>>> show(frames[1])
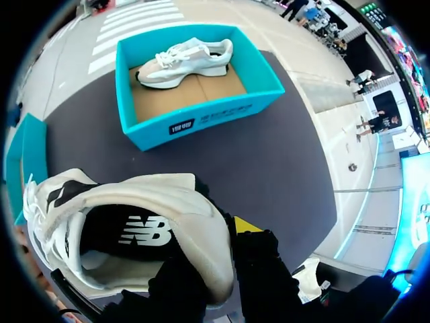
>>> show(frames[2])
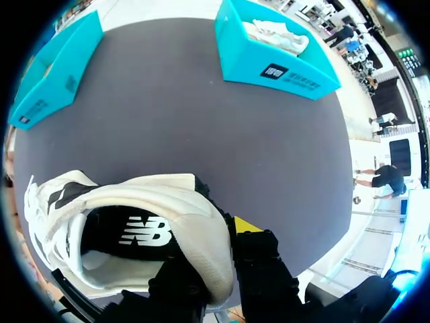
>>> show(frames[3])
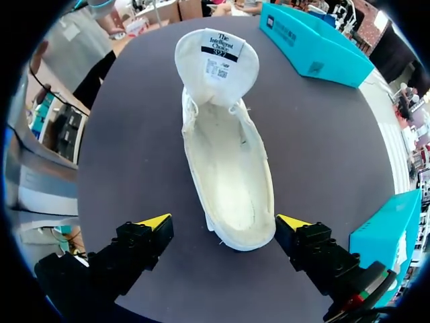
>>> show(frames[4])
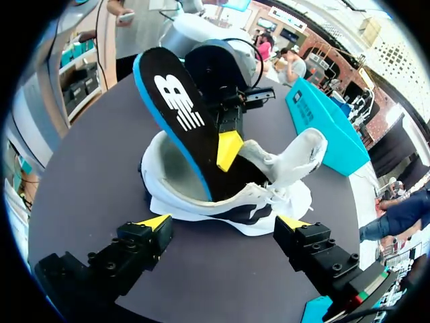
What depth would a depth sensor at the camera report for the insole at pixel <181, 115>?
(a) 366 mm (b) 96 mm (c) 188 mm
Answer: (b)
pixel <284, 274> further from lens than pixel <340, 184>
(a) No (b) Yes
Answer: (a)
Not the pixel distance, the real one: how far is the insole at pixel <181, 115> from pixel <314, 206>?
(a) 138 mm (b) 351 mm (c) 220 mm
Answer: (b)
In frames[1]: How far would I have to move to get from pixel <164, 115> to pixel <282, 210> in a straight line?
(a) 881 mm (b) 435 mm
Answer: (b)
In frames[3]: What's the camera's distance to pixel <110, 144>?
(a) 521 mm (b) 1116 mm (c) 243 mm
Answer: (c)
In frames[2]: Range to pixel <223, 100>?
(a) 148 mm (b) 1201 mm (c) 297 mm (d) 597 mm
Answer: (c)
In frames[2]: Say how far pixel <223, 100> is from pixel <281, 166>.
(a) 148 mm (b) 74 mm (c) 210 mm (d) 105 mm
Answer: (c)
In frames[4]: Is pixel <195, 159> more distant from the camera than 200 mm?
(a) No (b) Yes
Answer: (a)
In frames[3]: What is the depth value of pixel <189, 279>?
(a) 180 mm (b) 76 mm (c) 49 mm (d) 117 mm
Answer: (a)
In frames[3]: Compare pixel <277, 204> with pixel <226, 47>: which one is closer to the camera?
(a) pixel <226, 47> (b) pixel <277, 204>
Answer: (a)
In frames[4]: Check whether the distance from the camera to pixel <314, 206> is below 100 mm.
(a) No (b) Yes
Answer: (a)
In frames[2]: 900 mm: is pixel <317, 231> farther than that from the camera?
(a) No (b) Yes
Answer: (a)
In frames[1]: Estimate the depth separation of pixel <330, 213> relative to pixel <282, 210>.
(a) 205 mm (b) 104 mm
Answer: (b)
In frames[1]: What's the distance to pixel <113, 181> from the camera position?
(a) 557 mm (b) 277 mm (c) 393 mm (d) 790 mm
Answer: (b)
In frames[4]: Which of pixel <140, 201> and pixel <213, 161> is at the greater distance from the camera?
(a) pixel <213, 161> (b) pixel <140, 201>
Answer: (b)
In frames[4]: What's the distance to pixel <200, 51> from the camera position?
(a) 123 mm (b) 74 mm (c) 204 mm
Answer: (a)
